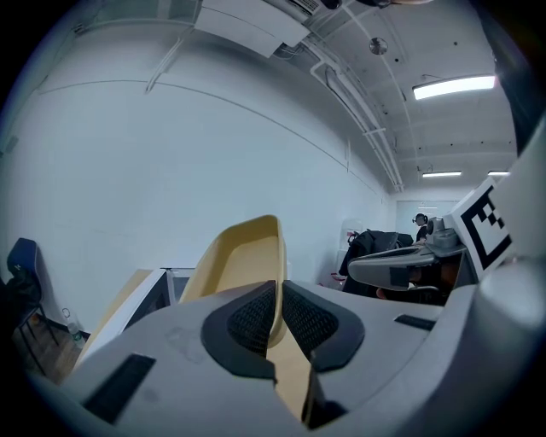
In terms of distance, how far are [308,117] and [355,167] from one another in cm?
128.9

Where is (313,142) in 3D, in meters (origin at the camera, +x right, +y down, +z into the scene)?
(0.470, -0.911, 1.376)

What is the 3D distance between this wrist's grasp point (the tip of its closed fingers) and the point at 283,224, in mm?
1062

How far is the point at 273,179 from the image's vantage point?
108.9 centimetres

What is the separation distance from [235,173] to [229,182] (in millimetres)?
85

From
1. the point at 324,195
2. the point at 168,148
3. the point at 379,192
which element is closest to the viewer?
the point at 168,148

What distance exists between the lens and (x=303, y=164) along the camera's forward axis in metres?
1.289

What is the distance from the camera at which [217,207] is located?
2.774 feet

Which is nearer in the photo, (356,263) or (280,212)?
(356,263)

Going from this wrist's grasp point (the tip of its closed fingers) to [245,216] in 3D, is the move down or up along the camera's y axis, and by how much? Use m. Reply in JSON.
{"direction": "up", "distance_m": 0.067}

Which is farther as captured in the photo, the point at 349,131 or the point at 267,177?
the point at 349,131

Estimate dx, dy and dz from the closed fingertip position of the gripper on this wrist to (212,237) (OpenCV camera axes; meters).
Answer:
(-0.428, 0.081, 0.720)

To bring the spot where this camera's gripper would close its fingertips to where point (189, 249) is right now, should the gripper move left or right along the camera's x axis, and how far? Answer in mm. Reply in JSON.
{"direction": "left", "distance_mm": 562}

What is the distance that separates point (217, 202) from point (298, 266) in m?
1.005

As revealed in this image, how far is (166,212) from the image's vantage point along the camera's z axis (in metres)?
0.660

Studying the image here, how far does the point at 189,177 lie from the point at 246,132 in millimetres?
572

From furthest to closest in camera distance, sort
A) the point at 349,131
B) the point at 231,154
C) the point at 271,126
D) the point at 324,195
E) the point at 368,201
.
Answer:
the point at 368,201 > the point at 349,131 > the point at 324,195 > the point at 271,126 > the point at 231,154

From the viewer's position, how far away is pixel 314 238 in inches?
56.18

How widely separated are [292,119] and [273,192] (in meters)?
0.878

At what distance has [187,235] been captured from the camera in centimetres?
73.7

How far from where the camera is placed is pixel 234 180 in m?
0.899

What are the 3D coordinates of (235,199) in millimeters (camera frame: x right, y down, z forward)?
(-285, -138, 911)

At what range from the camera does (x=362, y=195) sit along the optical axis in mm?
2196

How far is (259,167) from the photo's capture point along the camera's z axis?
1011 mm

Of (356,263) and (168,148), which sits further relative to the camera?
(168,148)

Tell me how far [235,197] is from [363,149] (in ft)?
9.677

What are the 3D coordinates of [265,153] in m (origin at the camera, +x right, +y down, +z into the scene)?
(-0.073, -0.558, 1.035)
